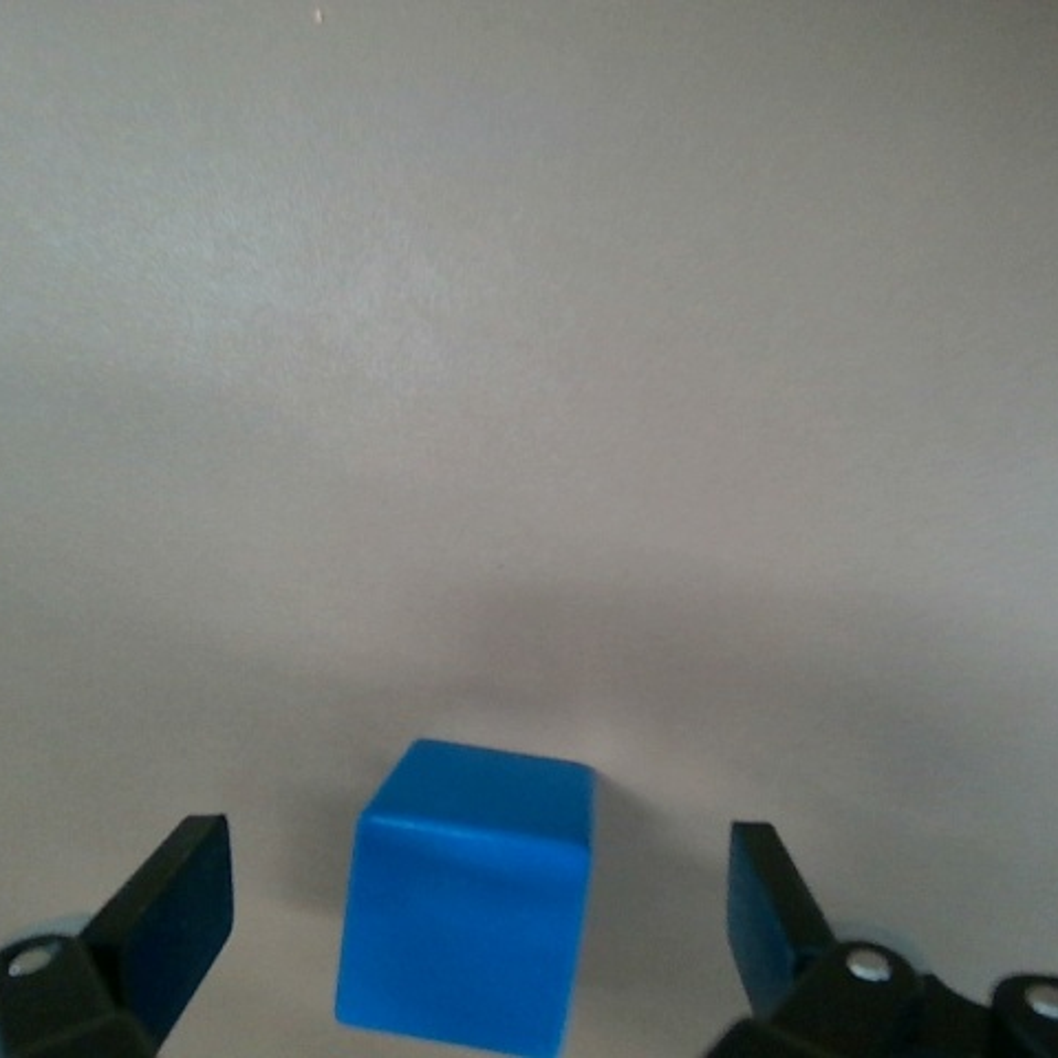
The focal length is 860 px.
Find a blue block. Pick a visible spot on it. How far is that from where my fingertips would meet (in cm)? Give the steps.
Where the fingertips would meet: at (489, 843), depth ≈ 16.4 cm
Blue block: at (468, 882), depth ≈ 17.4 cm
Forward = object depth - fingertip depth = 17.4 - 16.4 = 1.0 cm
Right of the fingertips ≈ -0.5 cm
Down from the fingertips ≈ 1.2 cm
Distance = sqrt(forward^2 + right^2 + down^2) = sqrt(1.0^2 + (-0.5)^2 + 1.2^2) = 1.6 cm
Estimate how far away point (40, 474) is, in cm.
22.2
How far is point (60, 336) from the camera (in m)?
0.219
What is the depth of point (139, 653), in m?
0.224
